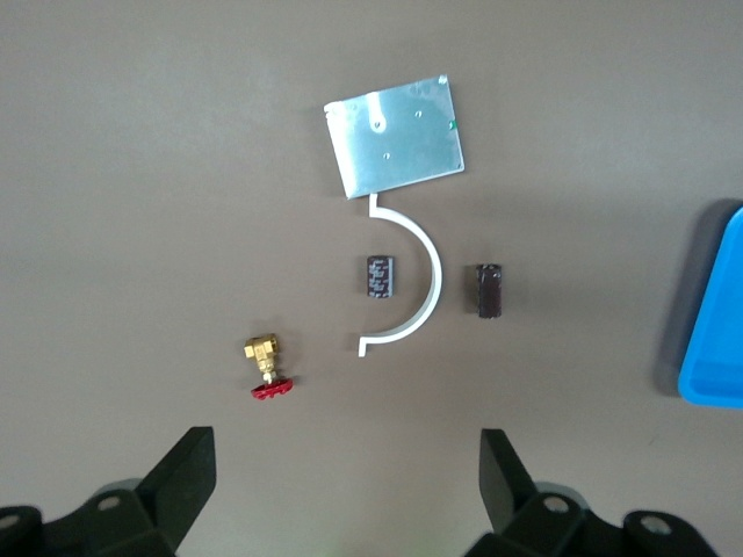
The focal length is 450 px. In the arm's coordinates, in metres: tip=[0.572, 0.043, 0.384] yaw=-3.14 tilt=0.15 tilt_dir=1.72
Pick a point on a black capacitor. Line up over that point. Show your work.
Black capacitor: pixel (377, 277)
Spot straight below the gripper: (359, 259)
Offset right in the image ≈ 0.022 m
Offset up in the image ≈ -0.017 m
Image right, in the arm's axes = (cos(yaw), sin(yaw)) = (cos(-3.14), sin(-3.14)) = (-1.000, -0.002)
Image up, in the arm's axes = (-sin(yaw), cos(yaw)) = (0.002, -1.000)
Move = offset right × image right + offset up × image up = 0.022 × (-1.000, -0.002) + (-0.017) × (0.002, -1.000) = (-0.022, 0.017) m
New position = tip + move = (0.572, 0.043) + (-0.022, 0.017) = (0.550, 0.060) m
Length of the move = √((-0.022)² + 0.017²) = 0.028 m
Already lined up (within 0.02 m)? 0.028 ≥ 0.02, so no
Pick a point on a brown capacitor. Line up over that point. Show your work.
Brown capacitor: pixel (489, 289)
Spot straight below the gripper: (359, 259)
Offset right in the image ≈ 0.152 m
Offset up in the image ≈ -0.033 m
Image right, in the arm's axes = (cos(yaw), sin(yaw)) = (cos(-3.14), sin(-3.14)) = (-1.000, -0.002)
Image up, in the arm's axes = (-sin(yaw), cos(yaw)) = (0.002, -1.000)
Move = offset right × image right + offset up × image up = 0.152 × (-1.000, -0.002) + (-0.033) × (0.002, -1.000) = (-0.152, 0.033) m
New position = tip + move = (0.572, 0.043) + (-0.152, 0.033) = (0.420, 0.076) m
Length of the move = √((-0.152)² + 0.033²) = 0.156 m
Already lined up (within 0.02 m)? 0.156 ≥ 0.02, so no
